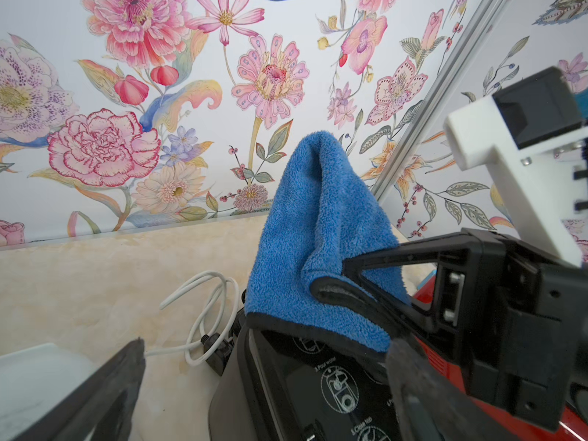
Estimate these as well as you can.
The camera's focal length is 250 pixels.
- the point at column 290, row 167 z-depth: 7.0 in
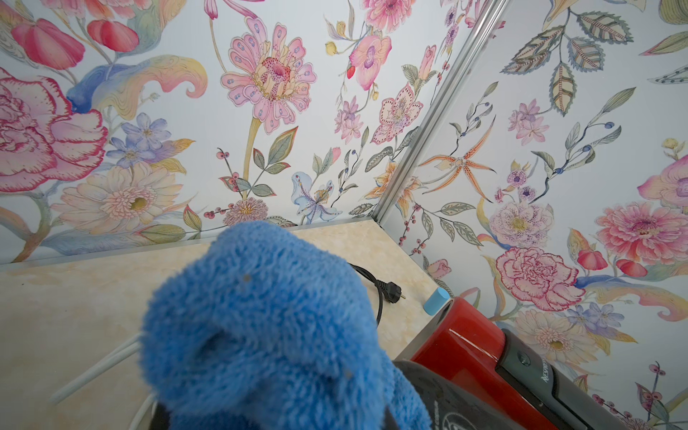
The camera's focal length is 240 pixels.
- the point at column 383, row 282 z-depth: 20.0 in
